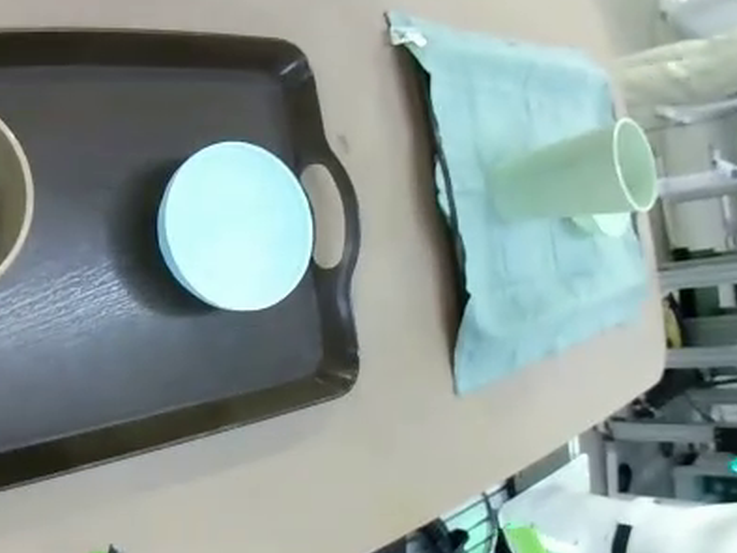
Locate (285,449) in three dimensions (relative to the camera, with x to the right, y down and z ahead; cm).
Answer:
(-6.3, 13.5, 51.3)

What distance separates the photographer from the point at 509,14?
2.570 ft

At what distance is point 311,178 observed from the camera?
0.550m

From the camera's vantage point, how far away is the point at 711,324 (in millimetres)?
2604

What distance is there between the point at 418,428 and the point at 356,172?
237 mm

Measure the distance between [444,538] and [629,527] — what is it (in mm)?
265

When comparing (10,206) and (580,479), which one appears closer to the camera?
(10,206)

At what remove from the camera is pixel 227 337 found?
48.4 cm

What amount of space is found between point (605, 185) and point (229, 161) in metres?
0.340

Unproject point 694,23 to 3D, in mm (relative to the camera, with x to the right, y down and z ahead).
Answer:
(1895, -1445, 3397)

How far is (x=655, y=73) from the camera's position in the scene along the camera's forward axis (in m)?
2.523

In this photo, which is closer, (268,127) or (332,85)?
(268,127)

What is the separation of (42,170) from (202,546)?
0.951ft

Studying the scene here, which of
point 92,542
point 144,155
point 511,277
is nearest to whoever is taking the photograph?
point 92,542

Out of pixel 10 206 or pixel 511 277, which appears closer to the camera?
pixel 10 206

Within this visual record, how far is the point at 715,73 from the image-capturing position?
235.3cm

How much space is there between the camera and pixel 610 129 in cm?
58.0

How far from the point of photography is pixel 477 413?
0.668 meters

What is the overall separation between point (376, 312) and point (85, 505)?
0.293 m

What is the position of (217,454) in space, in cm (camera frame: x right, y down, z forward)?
(-10.8, 13.0, 47.4)

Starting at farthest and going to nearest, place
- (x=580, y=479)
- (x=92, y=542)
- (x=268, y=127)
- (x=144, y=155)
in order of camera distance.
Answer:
(x=580, y=479), (x=268, y=127), (x=144, y=155), (x=92, y=542)

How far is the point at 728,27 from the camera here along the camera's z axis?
3.230m

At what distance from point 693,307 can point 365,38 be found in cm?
257.4
